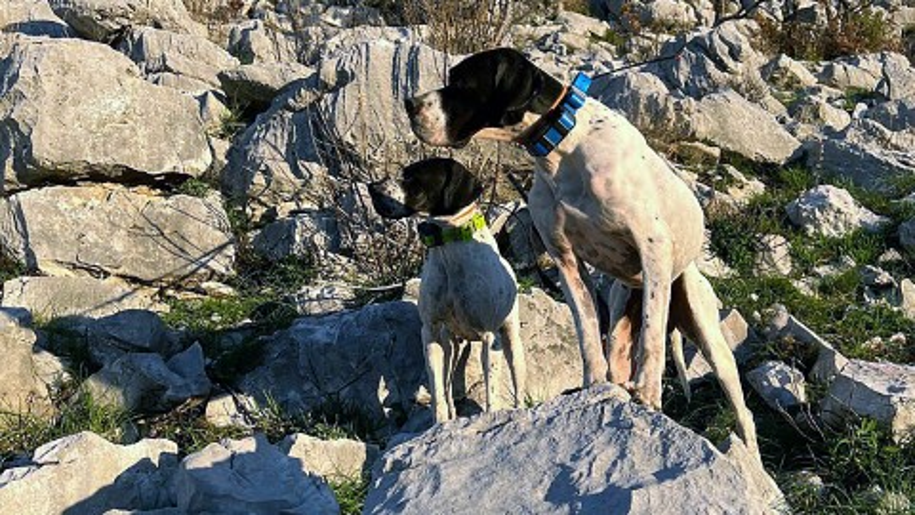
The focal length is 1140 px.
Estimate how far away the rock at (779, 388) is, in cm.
566.4
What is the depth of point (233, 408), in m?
5.99
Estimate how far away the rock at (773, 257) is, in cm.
779.7
